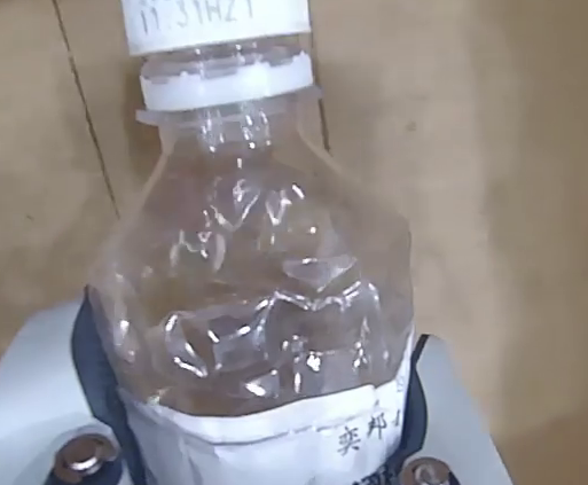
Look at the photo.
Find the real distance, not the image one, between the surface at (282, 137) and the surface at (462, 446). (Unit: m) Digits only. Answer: 0.063
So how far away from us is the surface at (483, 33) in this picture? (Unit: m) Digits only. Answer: 0.187
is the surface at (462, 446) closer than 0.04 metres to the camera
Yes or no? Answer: no
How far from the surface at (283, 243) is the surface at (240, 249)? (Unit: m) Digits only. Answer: 0.007
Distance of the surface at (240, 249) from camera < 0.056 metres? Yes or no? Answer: no
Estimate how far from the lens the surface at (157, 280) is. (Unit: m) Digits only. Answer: 0.094
